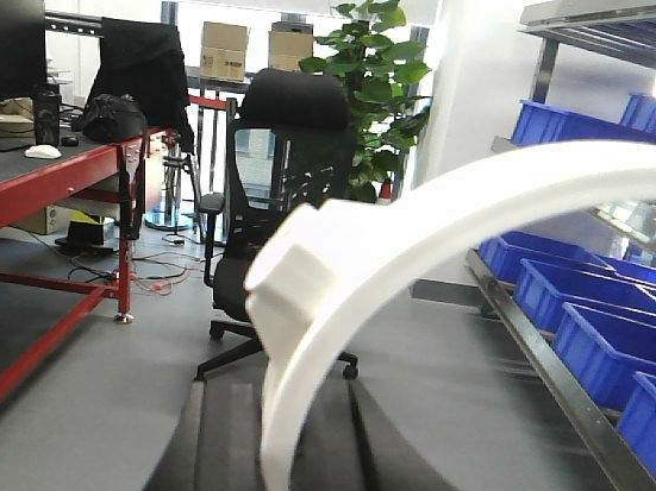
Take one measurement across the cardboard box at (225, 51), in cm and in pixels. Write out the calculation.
Real size ≈ 23.4 cm
Endpoints: (202, 49), (244, 53)
Apparent size = √((244 − 202)² + (53 − 49)²) = 42 px
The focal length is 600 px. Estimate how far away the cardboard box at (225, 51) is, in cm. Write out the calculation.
Depth = focal length × real size / apparent size = 600 × 23.4 / 42 = 334.3 cm
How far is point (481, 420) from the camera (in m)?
2.09
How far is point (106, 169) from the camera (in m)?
2.08
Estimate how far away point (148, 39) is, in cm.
238.2
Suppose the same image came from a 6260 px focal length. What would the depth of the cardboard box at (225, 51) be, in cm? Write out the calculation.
Depth = focal length × real size / apparent size = 6260 × 23.4 / 42 = 3487.7 cm
